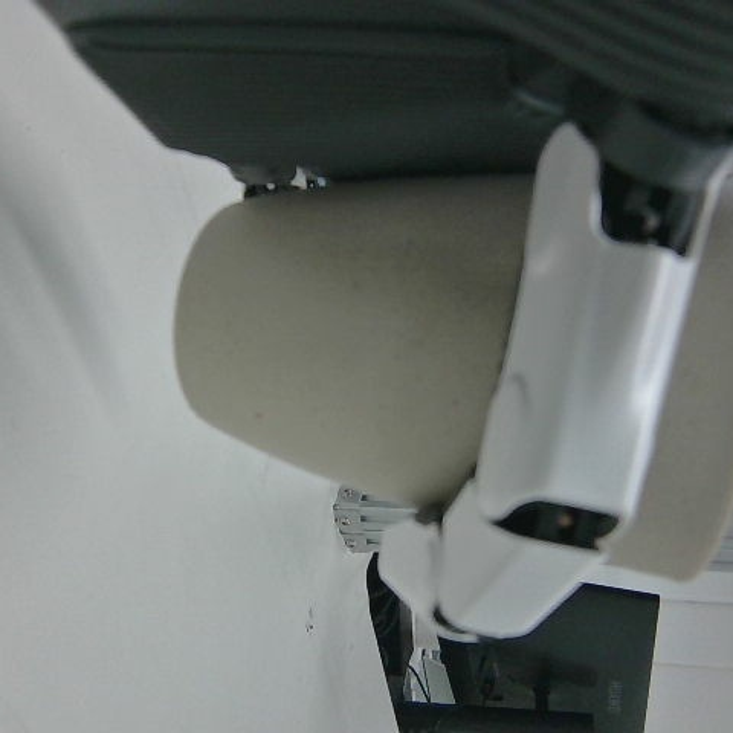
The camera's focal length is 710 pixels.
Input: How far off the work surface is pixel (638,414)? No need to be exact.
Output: ~9 inches
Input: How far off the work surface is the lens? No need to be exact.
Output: ~8 inches
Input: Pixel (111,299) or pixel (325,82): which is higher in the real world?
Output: pixel (325,82)
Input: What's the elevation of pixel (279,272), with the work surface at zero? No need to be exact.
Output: ~7 inches
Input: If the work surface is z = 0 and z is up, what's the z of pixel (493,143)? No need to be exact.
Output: ~8 inches
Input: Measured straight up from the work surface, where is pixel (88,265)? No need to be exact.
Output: ~0 inches
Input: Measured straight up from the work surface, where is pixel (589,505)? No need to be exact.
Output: ~8 inches
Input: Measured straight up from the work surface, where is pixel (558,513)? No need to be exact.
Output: ~8 inches
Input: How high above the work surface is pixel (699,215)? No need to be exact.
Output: ~9 inches
